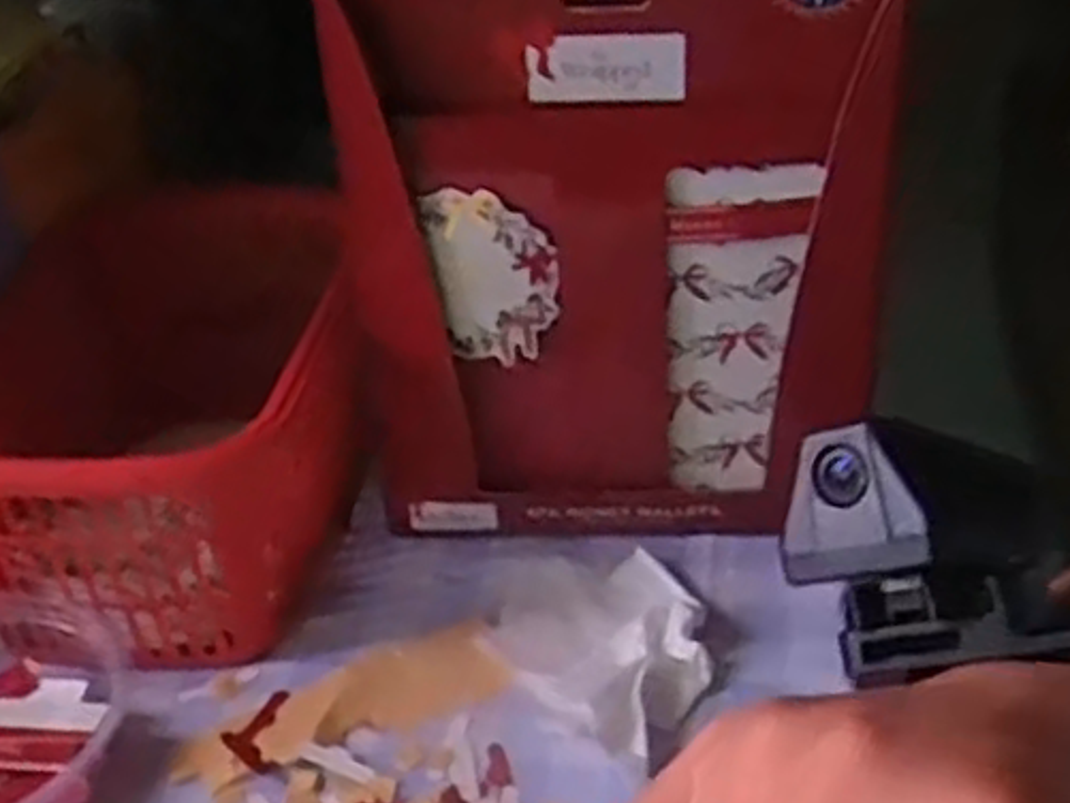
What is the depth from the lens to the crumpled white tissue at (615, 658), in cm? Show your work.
Opposite edges: (509, 572), (690, 710)
Real size parallel to the image plane ≈ 8.5 cm
Size in pixels = √((690 − 509)² + (710 − 572)²) = 228 px
Focal length ≈ 1310 px
Distance = focal length × real size / size in pixels = 1310 × 8.5 / 228 = 48.8 cm
